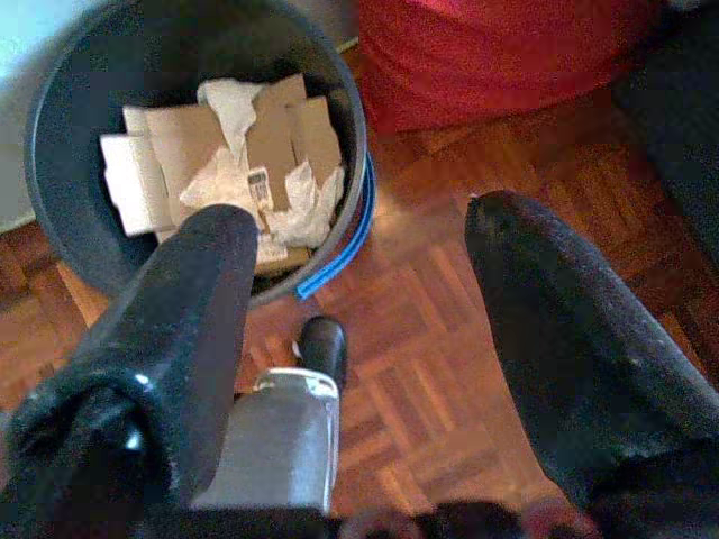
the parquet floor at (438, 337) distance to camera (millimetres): 622
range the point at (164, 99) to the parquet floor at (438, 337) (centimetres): 44.5
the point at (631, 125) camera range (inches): 23.7
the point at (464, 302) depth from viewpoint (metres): 0.625
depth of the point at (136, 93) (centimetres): 47.0
